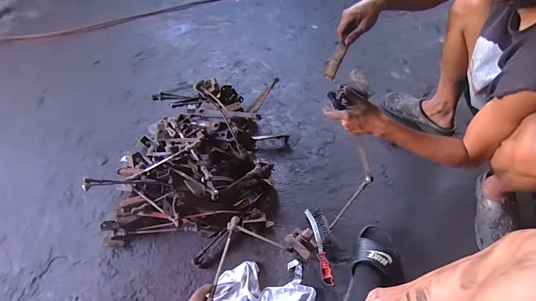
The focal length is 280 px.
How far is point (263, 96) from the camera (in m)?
1.10
